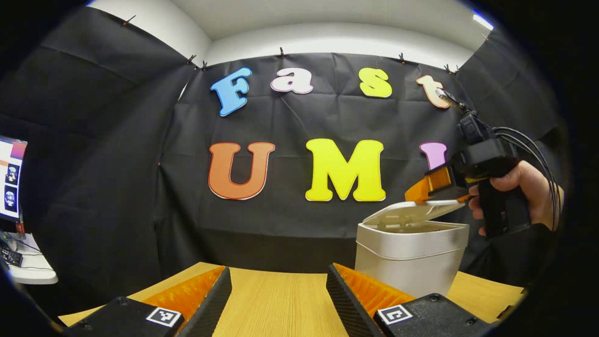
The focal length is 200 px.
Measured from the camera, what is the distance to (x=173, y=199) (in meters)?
0.756

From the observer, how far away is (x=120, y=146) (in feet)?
1.823

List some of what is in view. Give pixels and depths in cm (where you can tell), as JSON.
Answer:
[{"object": "white bin", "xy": [409, 263], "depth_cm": 22.9}, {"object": "monitor", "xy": [5, 177]}, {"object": "wooden table", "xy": [277, 329], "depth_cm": 27.4}, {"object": "small white side desk", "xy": [32, 272]}]

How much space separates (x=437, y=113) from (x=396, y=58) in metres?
0.488

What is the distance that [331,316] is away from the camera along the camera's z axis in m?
0.340

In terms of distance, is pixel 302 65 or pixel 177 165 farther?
pixel 302 65

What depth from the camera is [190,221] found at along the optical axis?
0.742 meters

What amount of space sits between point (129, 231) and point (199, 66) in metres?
1.194

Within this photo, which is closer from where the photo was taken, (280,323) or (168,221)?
(280,323)

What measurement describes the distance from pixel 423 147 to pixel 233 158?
90.3cm

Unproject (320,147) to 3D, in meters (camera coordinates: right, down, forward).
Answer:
(0.092, -0.109, 0.862)

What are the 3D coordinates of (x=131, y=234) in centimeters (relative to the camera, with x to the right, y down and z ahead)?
(-69.4, 29.1, 54.3)

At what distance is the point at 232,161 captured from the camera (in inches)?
32.96

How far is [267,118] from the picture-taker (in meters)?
0.903

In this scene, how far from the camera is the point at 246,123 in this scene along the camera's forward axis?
89.5 cm

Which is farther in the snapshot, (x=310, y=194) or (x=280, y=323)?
(x=310, y=194)

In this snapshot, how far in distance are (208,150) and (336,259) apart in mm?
810

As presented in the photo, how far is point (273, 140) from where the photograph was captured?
0.872 meters
